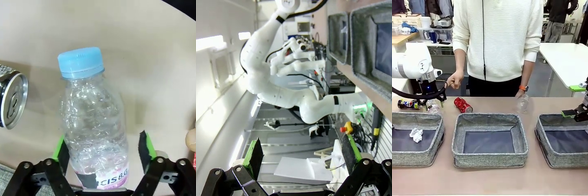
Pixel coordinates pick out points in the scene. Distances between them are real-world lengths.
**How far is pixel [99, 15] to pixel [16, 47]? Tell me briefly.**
approx 83 mm

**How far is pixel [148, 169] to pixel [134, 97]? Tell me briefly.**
approx 74 mm

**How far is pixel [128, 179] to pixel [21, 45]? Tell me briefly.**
approx 225 mm

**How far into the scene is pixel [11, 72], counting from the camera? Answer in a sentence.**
It's roughly 109 mm from the lens.

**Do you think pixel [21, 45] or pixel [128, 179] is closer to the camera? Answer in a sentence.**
Pixel [21, 45] is the nearer one.

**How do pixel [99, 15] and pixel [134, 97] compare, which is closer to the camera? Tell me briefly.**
pixel [99, 15]

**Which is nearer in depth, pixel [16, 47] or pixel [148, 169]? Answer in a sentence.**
Pretty sure it's pixel [148, 169].

